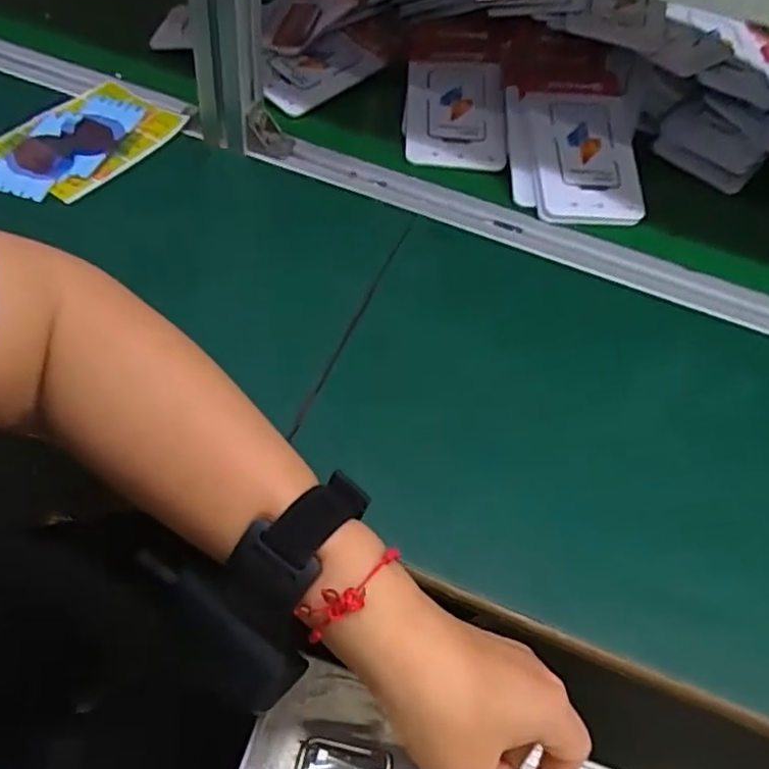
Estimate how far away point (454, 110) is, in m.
0.586
